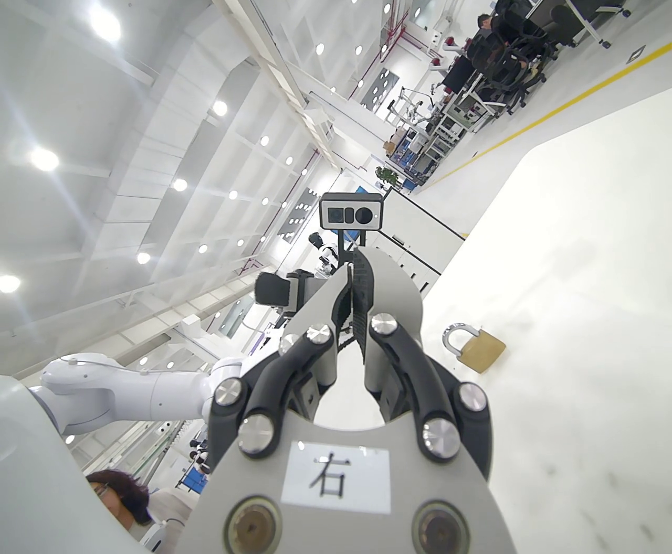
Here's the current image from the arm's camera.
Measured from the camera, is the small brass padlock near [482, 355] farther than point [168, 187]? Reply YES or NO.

NO

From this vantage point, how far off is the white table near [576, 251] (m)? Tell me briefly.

The depth is 0.25 m.

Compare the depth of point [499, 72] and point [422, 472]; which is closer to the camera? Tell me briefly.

Point [422, 472] is closest.

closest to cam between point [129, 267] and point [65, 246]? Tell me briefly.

Pretty sure it's point [65, 246].

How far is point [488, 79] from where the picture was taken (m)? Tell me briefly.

That's 3.19 m.

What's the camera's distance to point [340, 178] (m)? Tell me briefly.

Somewhere near 6.02 m.

